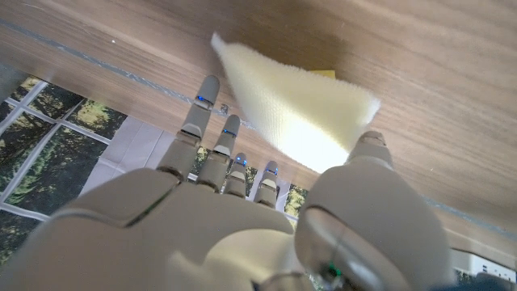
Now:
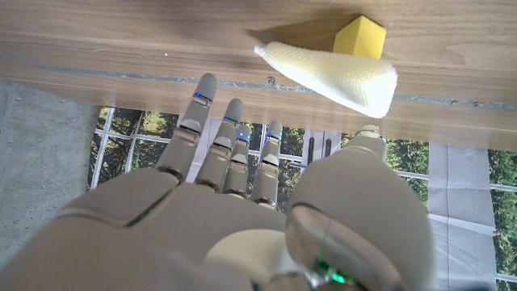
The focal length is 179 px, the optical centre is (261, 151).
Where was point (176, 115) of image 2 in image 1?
[123, 115]
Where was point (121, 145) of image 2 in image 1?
[38, 126]
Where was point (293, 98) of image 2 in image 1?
[246, 134]
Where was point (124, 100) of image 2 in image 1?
[65, 79]
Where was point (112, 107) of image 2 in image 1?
[45, 82]
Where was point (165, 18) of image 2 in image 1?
[113, 0]
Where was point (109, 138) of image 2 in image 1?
[23, 114]
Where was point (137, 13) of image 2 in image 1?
out of view
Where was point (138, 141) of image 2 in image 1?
[63, 128]
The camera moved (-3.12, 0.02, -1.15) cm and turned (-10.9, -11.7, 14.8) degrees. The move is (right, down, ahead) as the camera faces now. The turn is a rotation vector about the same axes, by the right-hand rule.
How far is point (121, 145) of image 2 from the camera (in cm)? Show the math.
Match in image 1: (38, 126)
Lens distortion: small
Corrected for the turn = (38, 126) rotated by (10.9, 11.7, -14.8) degrees = (108, 143)
Disparity in x = 108 - 121 = -13 px
Pixels from centre = 108 - 261 = -153 px
Depth = (focal length * move right - pixels from centre * move ahead) / disparity = (179 * (-3.12) - (-153) * (-1.15)) / (-13) = (-558.48 - 175.95) / (-13) = -734.43 / (-13) = 56.5 cm
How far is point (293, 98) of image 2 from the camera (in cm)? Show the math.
Match in image 1: (246, 134)
Lens distortion: small
Corrected for the turn = (246, 134) rotated by (10.9, 11.7, -14.8) degrees = (274, 99)
Disparity in x = 274 - 293 = -19 px
Pixels from centre = 274 - 261 = 13 px
Depth = (focal length * move right - pixels from centre * move ahead) / disparity = (179 * (-3.12) - 13 * (-1.15)) / (-19) = (-558.48 - (-14.95)) / (-19) = -543.53 / (-19) = 28.6 cm
